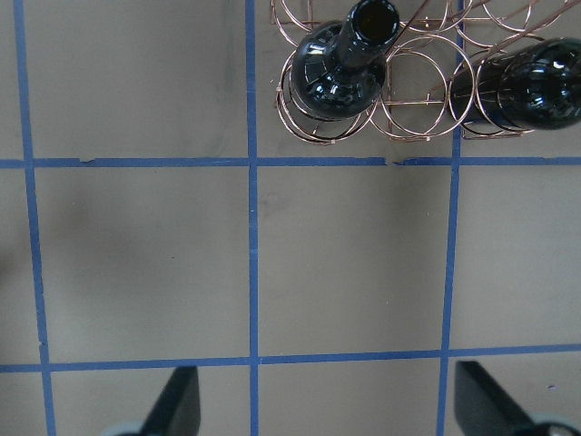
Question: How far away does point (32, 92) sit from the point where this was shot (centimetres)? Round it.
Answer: 45 centimetres

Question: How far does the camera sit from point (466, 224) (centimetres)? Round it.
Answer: 50 centimetres

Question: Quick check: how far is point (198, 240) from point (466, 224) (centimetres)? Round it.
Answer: 32 centimetres

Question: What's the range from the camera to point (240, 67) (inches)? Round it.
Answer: 18 inches

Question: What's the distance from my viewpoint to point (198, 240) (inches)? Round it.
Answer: 19 inches

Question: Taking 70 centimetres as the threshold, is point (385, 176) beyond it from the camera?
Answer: no

